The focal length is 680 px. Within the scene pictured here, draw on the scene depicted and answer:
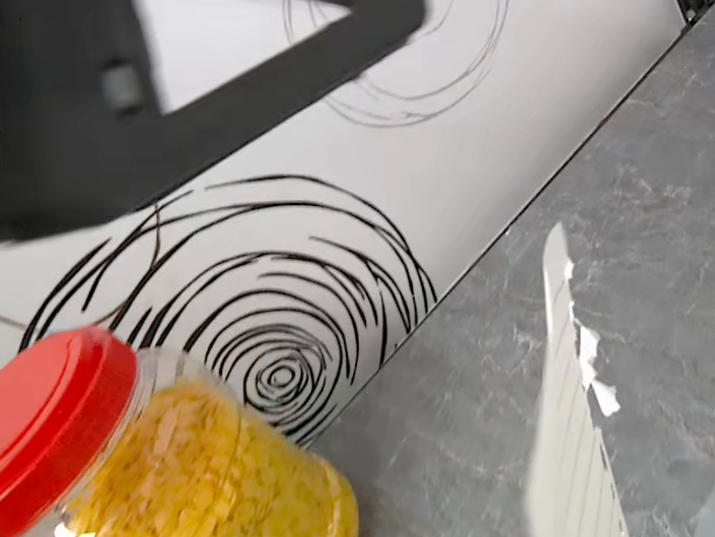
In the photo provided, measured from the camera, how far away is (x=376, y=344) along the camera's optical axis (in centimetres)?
64.8

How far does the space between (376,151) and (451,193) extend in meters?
0.08

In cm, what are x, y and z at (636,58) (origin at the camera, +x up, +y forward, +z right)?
(20.5, 65.3, 28.7)

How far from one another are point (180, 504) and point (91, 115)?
1.019 feet

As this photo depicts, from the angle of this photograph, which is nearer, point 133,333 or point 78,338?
point 78,338

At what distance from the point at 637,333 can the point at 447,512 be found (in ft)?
0.52

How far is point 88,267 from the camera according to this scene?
55.4 centimetres

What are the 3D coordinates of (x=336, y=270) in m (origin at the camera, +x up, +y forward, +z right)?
(0.000, 0.616, -0.011)

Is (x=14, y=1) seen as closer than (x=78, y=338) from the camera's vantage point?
Yes

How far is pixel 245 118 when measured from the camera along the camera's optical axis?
0.14 m

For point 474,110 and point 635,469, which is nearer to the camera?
point 635,469

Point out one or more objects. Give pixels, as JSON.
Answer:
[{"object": "lined page", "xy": [576, 449]}]

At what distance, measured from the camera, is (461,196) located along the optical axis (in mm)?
633

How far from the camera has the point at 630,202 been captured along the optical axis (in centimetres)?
49.6

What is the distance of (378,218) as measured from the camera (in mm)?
615

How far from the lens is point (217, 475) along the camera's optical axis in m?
0.41

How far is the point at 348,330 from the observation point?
24.96 inches
